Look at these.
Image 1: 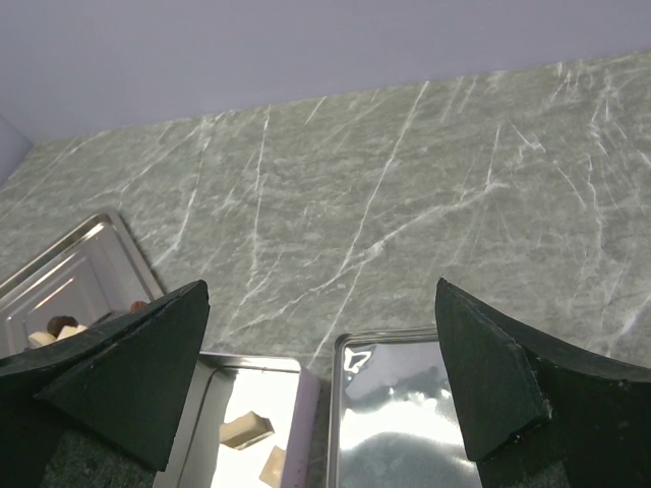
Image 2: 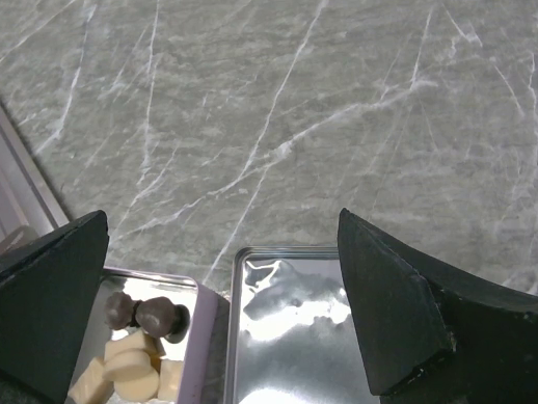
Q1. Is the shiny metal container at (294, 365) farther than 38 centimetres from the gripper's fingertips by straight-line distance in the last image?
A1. No

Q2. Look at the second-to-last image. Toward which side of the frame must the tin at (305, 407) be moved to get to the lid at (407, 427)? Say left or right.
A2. Right

